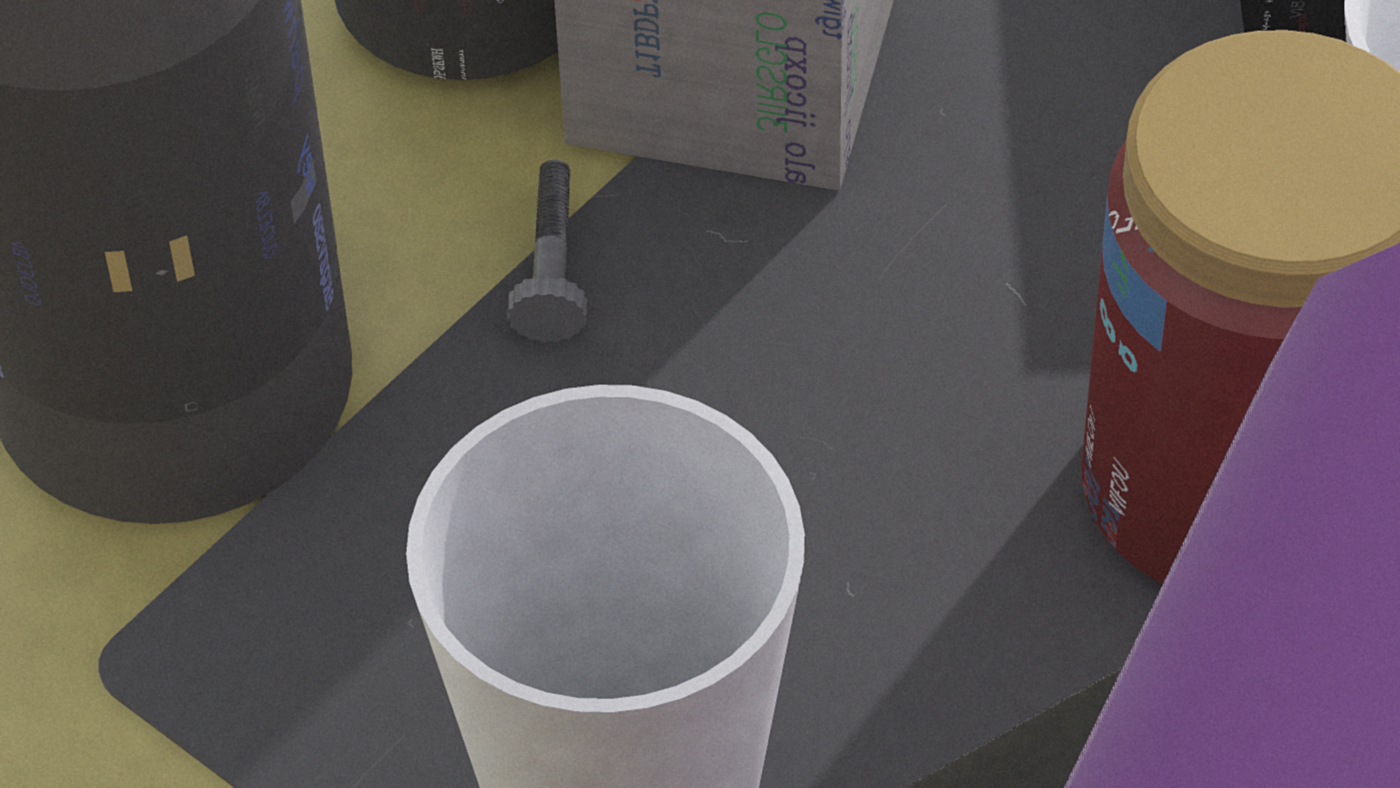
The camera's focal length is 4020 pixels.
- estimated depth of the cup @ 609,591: 87.8 centimeters
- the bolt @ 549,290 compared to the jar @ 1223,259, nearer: the jar
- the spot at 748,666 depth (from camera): 79.7 centimeters
